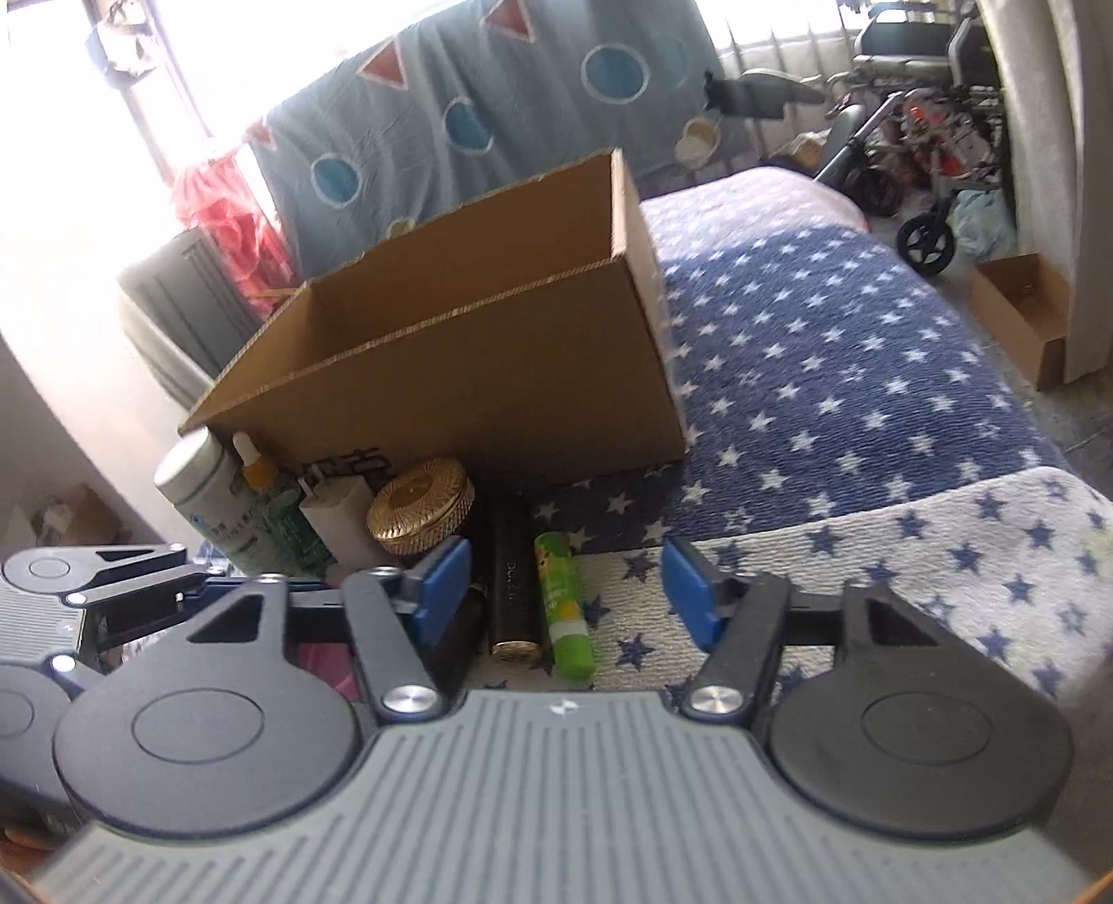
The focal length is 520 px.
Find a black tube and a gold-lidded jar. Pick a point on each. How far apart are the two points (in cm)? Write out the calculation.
Black tube: at (512, 578), depth ≈ 23.0 cm
Gold-lidded jar: at (421, 508), depth ≈ 24.3 cm
Gap across the image ≈ 5.4 cm
Depth gap = 24.3 − 23.0 = 1.3 cm
Total distance = √(gap across the image² + depth gap²) = √(5.4² + 1.3²) = 5.6 cm
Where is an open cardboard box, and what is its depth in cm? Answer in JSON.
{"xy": [487, 376], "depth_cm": 24.4}
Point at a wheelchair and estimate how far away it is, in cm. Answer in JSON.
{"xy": [926, 140], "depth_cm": 85.7}
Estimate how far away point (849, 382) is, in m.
0.263
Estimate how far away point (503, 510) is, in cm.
25.8
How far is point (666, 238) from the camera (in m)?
0.508
